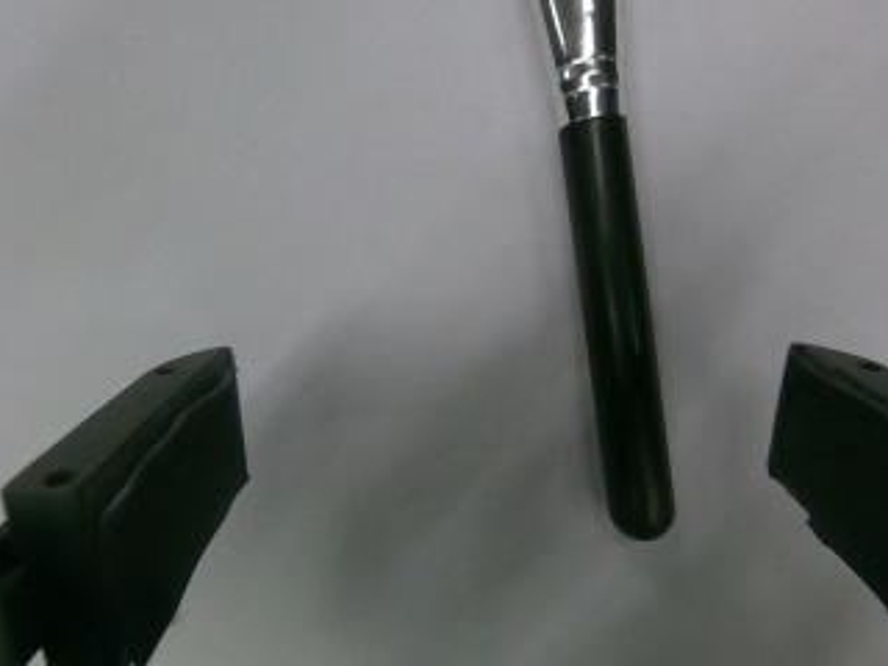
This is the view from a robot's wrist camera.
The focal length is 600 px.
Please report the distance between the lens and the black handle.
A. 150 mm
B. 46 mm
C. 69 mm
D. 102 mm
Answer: D.
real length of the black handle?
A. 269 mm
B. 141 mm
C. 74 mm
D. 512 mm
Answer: C.
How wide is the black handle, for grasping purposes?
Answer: 11 mm.
